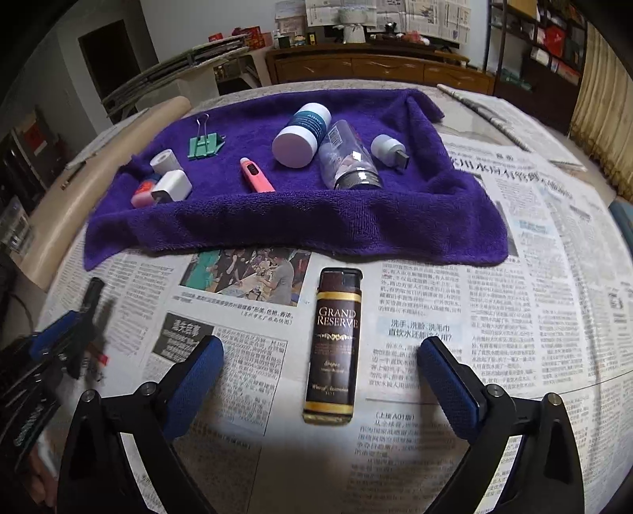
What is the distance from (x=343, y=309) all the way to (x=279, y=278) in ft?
0.149

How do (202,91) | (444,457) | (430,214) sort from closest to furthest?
(444,457), (430,214), (202,91)

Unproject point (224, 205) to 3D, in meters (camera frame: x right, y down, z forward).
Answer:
(-0.058, -0.038, 0.133)

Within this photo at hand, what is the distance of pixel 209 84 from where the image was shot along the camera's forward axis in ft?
3.592

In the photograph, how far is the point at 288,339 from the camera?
0.124 metres

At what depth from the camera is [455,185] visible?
0.120 metres

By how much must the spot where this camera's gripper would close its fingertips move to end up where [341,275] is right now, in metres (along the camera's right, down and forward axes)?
(0.009, -0.034, 0.000)

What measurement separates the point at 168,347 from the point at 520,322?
219 mm

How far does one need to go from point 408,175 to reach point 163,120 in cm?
49.2

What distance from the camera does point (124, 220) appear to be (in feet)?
0.486

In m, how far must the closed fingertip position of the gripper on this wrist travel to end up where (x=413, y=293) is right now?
0.056

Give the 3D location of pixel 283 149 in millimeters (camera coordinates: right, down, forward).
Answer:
(-31, -99, 181)

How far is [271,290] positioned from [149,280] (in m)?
0.105

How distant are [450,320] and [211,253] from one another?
0.522 ft

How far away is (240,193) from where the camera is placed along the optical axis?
18.6 centimetres

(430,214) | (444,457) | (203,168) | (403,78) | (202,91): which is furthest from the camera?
(403,78)

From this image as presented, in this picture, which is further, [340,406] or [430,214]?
[430,214]

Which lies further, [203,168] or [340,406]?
[203,168]

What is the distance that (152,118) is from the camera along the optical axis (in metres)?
0.332

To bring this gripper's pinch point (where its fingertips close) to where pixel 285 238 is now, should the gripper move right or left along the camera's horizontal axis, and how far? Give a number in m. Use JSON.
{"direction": "left", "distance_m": 0.023}

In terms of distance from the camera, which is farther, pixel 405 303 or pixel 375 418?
pixel 405 303

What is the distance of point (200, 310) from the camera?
137mm

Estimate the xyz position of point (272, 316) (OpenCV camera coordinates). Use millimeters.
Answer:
(-27, 25, 131)

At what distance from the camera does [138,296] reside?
0.148 m

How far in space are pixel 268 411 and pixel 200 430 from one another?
0.139ft

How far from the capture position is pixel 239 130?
261 mm

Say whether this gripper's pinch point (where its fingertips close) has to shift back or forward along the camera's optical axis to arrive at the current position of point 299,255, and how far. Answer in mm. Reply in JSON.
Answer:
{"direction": "forward", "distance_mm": 22}
